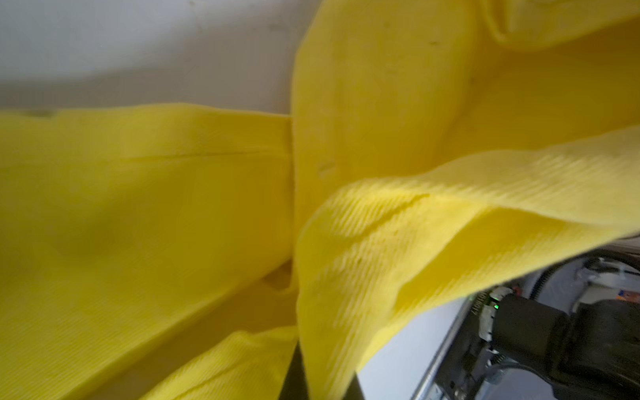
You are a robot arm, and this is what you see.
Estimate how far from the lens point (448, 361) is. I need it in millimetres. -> 267 millimetres
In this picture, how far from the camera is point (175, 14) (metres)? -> 0.111 metres
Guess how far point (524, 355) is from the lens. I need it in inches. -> 9.7 inches
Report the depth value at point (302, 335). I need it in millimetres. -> 75 millimetres
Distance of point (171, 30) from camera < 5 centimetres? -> no
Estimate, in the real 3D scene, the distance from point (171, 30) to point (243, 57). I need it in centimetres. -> 3.0 centimetres
